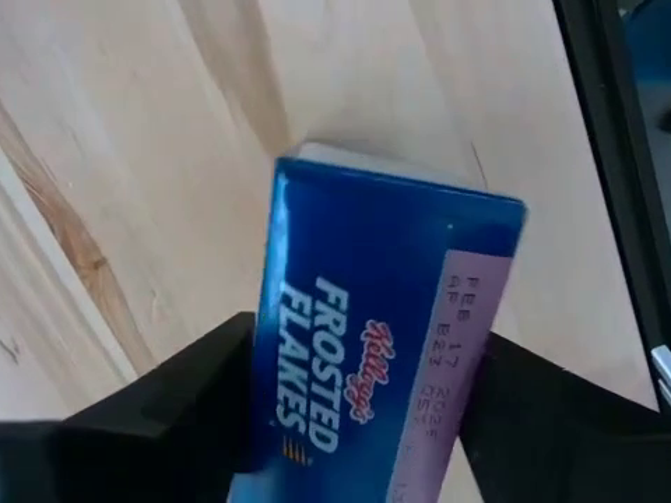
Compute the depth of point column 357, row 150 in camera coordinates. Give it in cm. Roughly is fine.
about 19 cm
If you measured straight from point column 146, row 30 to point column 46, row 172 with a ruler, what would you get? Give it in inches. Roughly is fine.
about 3 in
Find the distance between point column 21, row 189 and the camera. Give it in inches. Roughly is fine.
about 7 in
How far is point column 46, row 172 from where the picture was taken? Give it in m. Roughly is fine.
about 0.19 m
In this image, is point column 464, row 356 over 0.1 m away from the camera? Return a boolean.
false
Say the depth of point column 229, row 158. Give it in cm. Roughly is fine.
about 19 cm
